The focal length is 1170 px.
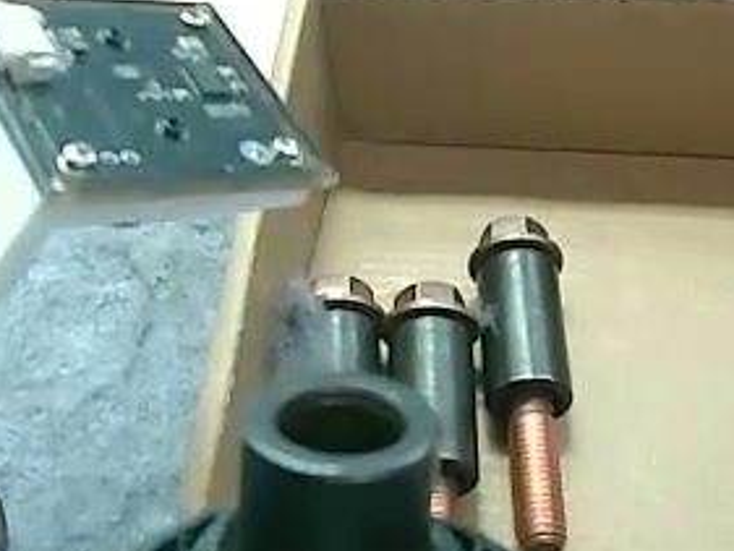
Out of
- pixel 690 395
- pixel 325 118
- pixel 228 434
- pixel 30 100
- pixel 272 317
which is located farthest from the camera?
pixel 325 118

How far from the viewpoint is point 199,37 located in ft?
0.524

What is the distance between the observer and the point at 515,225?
0.253 metres

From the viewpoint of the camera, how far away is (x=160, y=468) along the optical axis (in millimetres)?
239

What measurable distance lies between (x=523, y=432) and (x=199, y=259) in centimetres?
9.0

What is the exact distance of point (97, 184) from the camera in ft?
0.435

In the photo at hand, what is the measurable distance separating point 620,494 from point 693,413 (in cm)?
2.6

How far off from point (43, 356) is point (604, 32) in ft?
0.468

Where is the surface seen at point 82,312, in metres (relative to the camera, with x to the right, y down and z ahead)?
(-0.064, 0.008, 0.265)

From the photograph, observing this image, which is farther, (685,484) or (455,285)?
(455,285)

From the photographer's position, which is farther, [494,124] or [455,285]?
[494,124]

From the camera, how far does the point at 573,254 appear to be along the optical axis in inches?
10.64

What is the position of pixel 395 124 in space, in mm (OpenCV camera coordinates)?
(7, -37, 289)

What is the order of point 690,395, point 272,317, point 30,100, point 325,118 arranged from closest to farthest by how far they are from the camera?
point 30,100
point 272,317
point 690,395
point 325,118

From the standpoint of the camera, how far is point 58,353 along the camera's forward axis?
258 millimetres

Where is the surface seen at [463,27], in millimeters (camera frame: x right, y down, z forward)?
(22, -55, 265)

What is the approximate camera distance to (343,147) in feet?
0.960

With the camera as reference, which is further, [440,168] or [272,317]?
[440,168]

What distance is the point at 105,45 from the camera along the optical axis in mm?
151

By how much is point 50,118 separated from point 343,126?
0.516 feet

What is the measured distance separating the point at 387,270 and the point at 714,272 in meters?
0.074

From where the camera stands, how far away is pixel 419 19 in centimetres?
26.4
